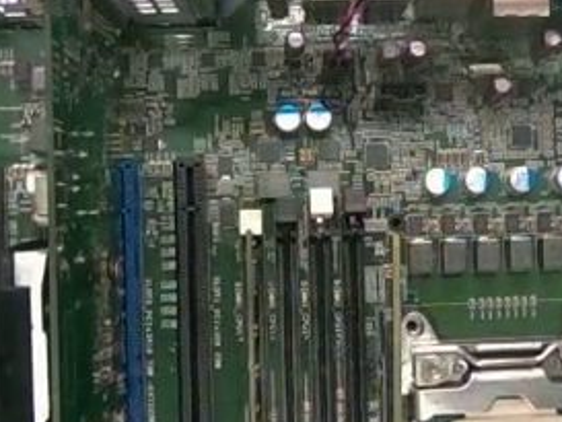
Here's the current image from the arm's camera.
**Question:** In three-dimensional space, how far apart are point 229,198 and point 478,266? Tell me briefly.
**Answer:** About 0.079 m apart.

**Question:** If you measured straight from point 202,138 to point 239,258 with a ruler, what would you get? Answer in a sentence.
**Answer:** It's about 0.039 m.

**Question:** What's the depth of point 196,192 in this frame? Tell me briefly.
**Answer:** Somewhere near 0.247 m.

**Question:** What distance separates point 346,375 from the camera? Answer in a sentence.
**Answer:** I'd say 0.251 m.

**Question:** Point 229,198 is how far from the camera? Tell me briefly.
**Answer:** Close to 0.254 m.

